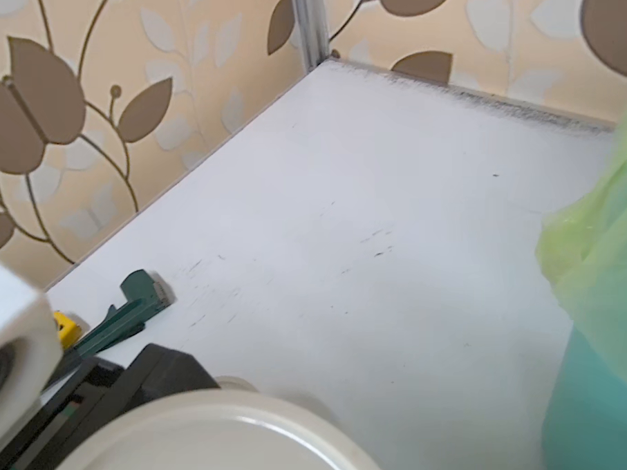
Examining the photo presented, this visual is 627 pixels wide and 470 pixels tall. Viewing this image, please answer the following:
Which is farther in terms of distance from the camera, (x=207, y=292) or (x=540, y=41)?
(x=540, y=41)

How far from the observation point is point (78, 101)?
57.6cm

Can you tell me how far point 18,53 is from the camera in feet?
1.644

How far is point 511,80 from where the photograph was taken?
0.680 metres

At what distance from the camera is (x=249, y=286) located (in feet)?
1.725

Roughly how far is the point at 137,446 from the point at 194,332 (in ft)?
1.366

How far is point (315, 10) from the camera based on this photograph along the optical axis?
0.800 metres

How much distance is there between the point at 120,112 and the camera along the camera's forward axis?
0.629m

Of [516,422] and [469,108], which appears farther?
[469,108]

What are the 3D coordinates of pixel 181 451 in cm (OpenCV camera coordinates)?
(-2.9, 4.4, 9.4)

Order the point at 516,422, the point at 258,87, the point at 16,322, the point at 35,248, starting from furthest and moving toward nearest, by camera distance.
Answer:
the point at 258,87 → the point at 35,248 → the point at 516,422 → the point at 16,322

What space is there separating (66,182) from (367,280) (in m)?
0.425

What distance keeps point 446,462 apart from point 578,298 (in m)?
0.220

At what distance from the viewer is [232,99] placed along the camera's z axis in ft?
2.549

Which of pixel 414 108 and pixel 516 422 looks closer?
pixel 516 422

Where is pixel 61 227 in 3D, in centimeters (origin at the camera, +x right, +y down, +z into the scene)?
(-36.8, -1.2, 61.7)

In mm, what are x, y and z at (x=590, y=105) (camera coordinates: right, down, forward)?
(307, -136, 643)

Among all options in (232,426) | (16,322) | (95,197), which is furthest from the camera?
(95,197)

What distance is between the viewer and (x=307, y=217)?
0.587 meters

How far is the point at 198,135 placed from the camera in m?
0.750

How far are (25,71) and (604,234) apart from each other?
580 millimetres

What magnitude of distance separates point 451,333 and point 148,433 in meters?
0.397

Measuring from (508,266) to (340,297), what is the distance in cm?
15.7
